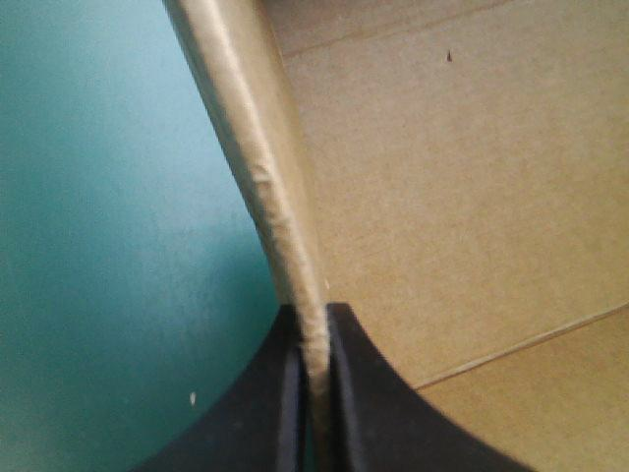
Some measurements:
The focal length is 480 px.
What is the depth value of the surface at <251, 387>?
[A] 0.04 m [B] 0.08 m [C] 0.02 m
B

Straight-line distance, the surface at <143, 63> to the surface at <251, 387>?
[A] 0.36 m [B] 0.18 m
A

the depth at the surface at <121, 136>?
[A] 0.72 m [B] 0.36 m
B

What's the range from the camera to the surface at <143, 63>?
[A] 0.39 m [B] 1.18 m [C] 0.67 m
A

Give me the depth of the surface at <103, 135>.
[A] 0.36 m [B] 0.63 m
A

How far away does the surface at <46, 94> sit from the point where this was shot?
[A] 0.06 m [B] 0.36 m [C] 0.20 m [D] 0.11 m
B

